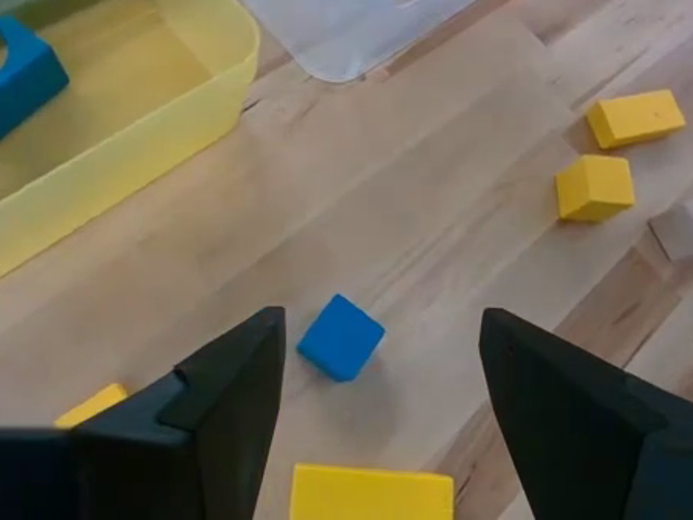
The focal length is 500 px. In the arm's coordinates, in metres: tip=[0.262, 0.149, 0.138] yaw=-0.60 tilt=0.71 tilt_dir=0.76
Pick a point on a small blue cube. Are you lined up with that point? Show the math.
Small blue cube: pixel (342, 336)
Going straight down, the gripper lands at: (313, 384)
Gap right in the picture ≈ 0.009 m
Gap up in the picture ≈ 0.020 m
Picture right, in the arm's axes = (cos(yaw), sin(yaw)) = (cos(-0.60), sin(-0.60)) = (0.825, -0.565)
Picture up, in the arm's axes = (-sin(yaw), cos(yaw)) = (0.565, 0.825)
Move = gap right · picture right + gap up · picture up = 0.009 · (0.825, -0.565) + 0.020 · (0.565, 0.825) = (0.019, 0.011) m
Target = tip + move = (0.262, 0.149) + (0.019, 0.011) = (0.281, 0.160) m
Distance to move = √(0.019² + 0.011²) = 0.022 m
Lined up (within 0.02 m)? 0.022 ≥ 0.02, so no
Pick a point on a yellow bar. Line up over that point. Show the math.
Yellow bar: pixel (372, 494)
Going straight down, the gripper lands at: (313, 384)
Gap right in the picture ≈ 0.027 m
Gap up in the picture ≈ -0.050 m
Picture right, in the arm's axes = (cos(yaw), sin(yaw)) = (cos(-0.60), sin(-0.60)) = (0.825, -0.565)
Picture up, in the arm's axes = (-sin(yaw), cos(yaw)) = (0.565, 0.825)
Move = gap right · picture right + gap up · picture up = 0.027 · (0.825, -0.565) + (-0.050) · (0.565, 0.825) = (-0.006, -0.057) m
Target = tip + move = (0.262, 0.149) + (-0.006, -0.057) = (0.256, 0.092) m
Distance to move = √((-0.006)² + (-0.057)²) = 0.057 m
Lined up before moving (within 0.02 m)? 0.057 ≥ 0.02, so no
